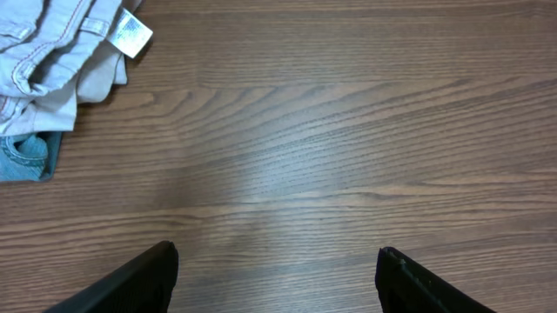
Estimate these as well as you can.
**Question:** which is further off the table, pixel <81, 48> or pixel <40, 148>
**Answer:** Pixel <81, 48> is higher.

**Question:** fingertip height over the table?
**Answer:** The drop is 0.206 m.

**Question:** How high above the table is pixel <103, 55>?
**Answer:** Its height is 0.032 m.

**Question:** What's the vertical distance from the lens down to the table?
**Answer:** The camera is at 0.304 m.

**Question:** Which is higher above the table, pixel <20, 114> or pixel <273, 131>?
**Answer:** It's pixel <20, 114>.

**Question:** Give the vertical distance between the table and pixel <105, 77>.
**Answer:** It's 0.030 m up.

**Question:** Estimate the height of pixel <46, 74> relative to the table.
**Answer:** Its height is 0.069 m.

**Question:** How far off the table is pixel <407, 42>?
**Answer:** It's 0.000 m up.

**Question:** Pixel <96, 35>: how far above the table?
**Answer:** It's 0.056 m up.

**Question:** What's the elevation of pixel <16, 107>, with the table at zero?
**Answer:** Its height is 0.060 m.

